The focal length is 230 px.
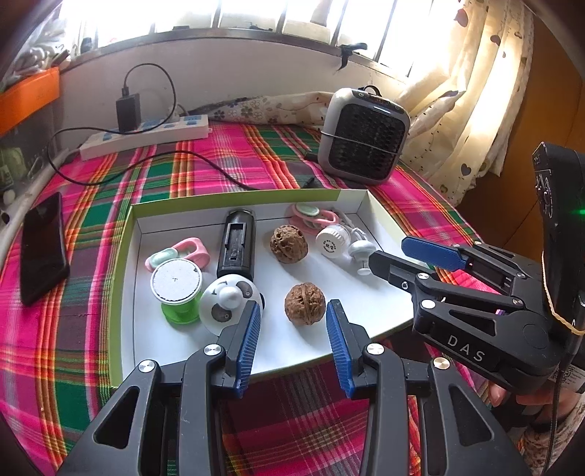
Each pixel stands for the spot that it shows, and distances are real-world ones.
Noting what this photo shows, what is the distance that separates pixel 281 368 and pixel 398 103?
58.4 cm

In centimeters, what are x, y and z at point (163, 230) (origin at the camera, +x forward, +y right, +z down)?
(18.4, -11.9, -1.7)

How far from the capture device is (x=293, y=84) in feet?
1.376

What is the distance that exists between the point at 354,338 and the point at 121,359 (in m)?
0.126

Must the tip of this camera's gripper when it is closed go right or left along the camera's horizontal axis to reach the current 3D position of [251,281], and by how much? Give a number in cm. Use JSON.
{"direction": "left", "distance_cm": 2.9}

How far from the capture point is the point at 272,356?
0.136 m

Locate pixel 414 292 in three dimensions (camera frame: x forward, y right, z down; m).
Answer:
(0.115, 0.071, 0.025)

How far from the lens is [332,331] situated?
0.317ft

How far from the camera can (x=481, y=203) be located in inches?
28.15

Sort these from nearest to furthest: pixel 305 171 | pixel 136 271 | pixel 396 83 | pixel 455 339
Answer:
pixel 455 339
pixel 136 271
pixel 305 171
pixel 396 83

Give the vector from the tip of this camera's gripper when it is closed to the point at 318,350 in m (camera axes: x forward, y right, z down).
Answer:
(0.015, 0.018, 0.036)

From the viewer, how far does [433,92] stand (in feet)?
1.299

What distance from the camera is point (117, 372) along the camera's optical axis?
79 millimetres

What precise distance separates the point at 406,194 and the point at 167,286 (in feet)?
1.209

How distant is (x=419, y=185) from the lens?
0.393m

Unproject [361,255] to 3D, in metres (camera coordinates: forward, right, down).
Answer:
(0.195, 0.061, 0.006)

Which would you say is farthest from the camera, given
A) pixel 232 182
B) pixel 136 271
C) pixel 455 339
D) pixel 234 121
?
pixel 234 121

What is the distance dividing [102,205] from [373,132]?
0.353 meters

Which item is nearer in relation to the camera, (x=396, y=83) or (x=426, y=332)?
(x=426, y=332)

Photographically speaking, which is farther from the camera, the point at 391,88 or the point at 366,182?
the point at 391,88

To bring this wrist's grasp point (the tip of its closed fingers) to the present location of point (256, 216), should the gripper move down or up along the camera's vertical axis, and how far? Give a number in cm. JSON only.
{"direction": "up", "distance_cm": 6.6}

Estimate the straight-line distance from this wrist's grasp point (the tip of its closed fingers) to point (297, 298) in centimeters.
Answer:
1.6

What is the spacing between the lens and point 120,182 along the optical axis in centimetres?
22.2

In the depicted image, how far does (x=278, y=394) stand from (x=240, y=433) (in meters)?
0.037

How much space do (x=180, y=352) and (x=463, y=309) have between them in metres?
0.163

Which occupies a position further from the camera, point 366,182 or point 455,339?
point 366,182

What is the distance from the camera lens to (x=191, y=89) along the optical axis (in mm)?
354
